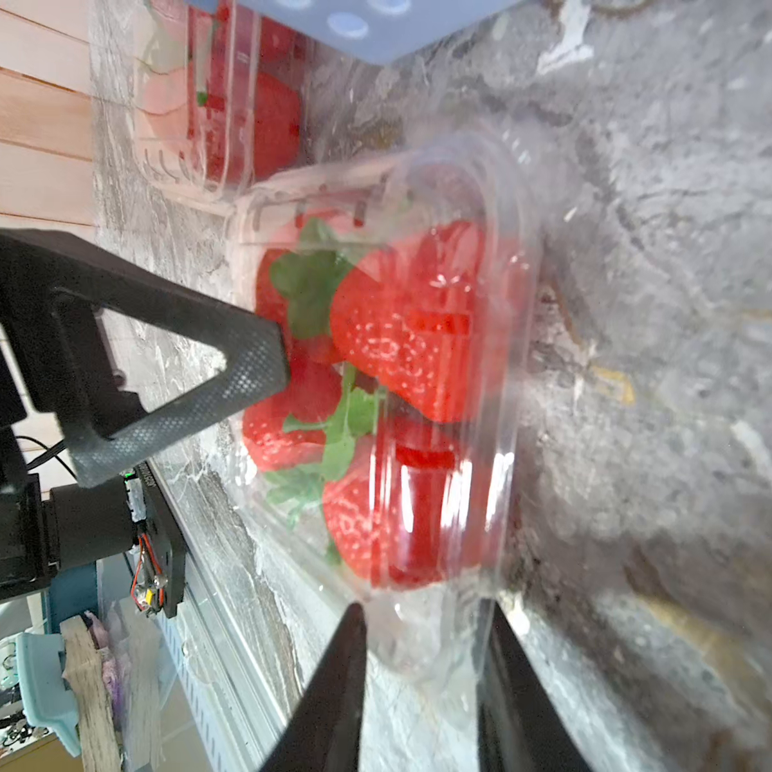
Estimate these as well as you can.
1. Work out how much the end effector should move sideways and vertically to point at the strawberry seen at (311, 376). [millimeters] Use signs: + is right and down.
(-28, -43)
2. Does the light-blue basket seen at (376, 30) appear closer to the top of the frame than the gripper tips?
yes
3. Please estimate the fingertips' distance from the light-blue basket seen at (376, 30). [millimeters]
134
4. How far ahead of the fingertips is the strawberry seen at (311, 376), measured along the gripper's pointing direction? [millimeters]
29
